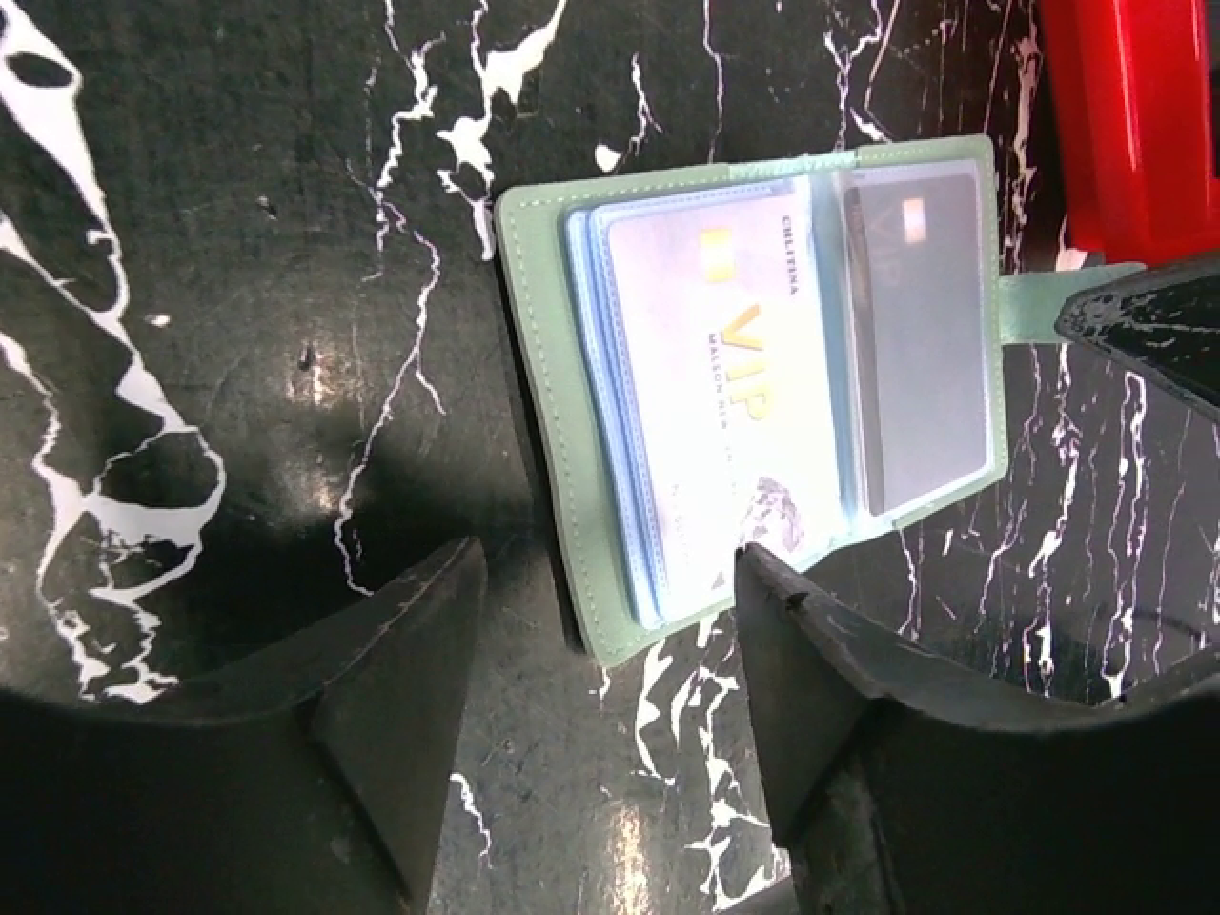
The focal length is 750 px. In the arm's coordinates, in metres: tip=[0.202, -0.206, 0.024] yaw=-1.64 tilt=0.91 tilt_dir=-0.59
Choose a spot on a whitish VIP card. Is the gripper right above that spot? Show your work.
Whitish VIP card: pixel (713, 277)
Where the gripper would land: (571, 548)
Gap right in the picture ≈ 0.030 m
Gap up in the picture ≈ 0.059 m
Picture right, in the arm's axes = (cos(yaw), sin(yaw)) = (cos(-1.64), sin(-1.64)) = (-0.069, -0.998)
Picture up, in the arm's axes = (-sin(yaw), cos(yaw)) = (0.998, -0.069)
Move = gap right · picture right + gap up · picture up = 0.030 · (-0.069, -0.998) + 0.059 · (0.998, -0.069) = (0.057, -0.034) m
Goal = tip + move = (0.202, -0.206) + (0.057, -0.034) = (0.259, -0.240) m
Length of the move = √(0.057² + (-0.034)²) = 0.066 m
Lined up (within 0.02 m)? 0.066 ≥ 0.02, so no
